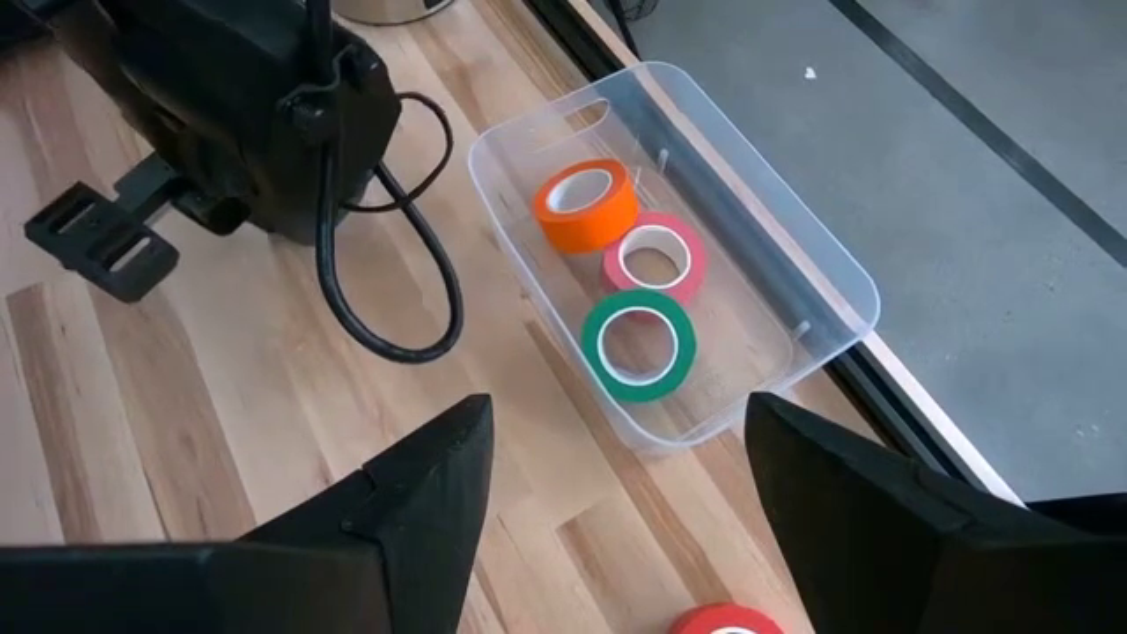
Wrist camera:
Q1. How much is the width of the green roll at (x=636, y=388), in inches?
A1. approx. 2.2 in

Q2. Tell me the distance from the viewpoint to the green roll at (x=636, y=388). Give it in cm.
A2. approx. 30.3 cm

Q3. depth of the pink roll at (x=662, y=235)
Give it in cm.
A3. approx. 34.7 cm

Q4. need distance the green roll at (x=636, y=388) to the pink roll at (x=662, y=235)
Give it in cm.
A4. approx. 10.0 cm

